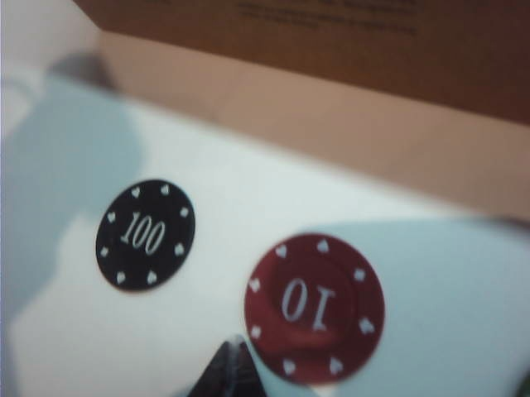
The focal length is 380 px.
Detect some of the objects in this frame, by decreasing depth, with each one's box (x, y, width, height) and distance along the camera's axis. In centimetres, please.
black poker chip: [95, 179, 100, 111]; 13.0 cm
red poker chip: [244, 234, 140, 150]; 10.4 cm
brown cardboard box: [75, 0, 455, 123]; 8.7 cm

